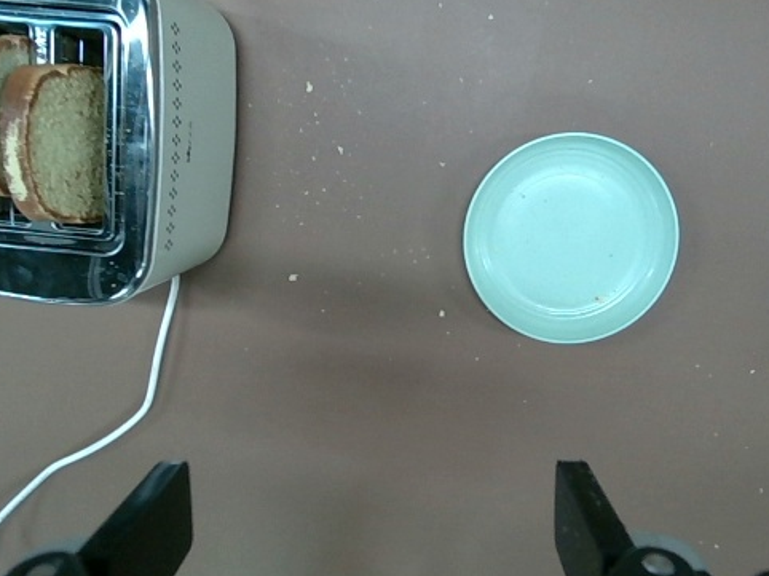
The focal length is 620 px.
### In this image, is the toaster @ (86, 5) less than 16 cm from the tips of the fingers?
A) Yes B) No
B

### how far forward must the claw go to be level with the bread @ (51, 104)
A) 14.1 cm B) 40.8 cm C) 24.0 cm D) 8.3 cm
C

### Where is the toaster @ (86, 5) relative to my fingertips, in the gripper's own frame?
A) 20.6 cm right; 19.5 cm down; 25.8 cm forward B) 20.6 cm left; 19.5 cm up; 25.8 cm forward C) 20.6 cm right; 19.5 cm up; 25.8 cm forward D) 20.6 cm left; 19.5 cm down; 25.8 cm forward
B

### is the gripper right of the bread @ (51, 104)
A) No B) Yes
B

